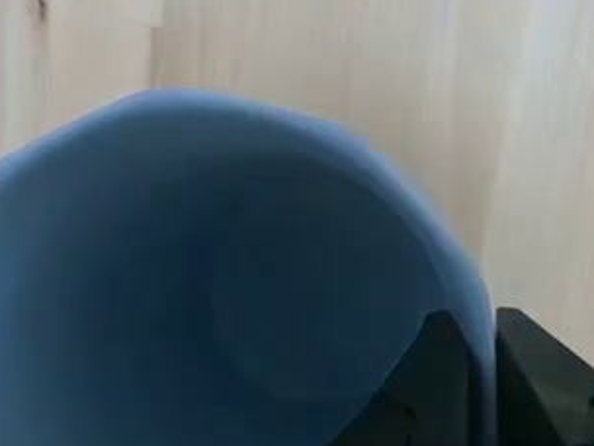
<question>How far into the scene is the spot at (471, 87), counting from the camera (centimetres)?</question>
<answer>Close to 19.3 centimetres.</answer>
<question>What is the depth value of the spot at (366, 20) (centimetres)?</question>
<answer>About 19.1 centimetres.</answer>
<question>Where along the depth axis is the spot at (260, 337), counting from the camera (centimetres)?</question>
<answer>16.2 centimetres.</answer>
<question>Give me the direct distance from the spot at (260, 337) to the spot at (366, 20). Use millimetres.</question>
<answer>Best guess: 99 millimetres.</answer>
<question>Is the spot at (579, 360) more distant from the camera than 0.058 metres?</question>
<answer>yes</answer>
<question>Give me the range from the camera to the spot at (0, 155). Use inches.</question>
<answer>Close to 13.9 inches.</answer>
